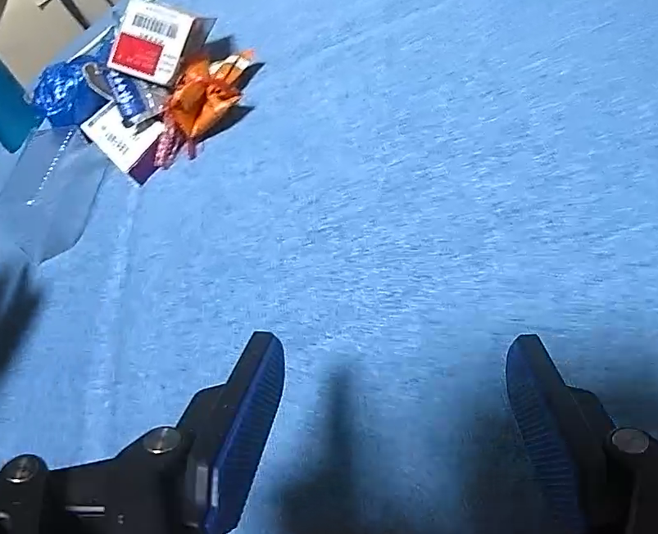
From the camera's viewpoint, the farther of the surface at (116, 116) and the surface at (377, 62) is the surface at (116, 116).
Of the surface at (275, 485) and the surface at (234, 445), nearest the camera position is the surface at (234, 445).
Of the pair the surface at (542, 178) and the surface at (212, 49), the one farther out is the surface at (212, 49).
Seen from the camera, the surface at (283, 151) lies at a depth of 24.5 centimetres.
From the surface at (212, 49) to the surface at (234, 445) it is 35.5 centimetres.
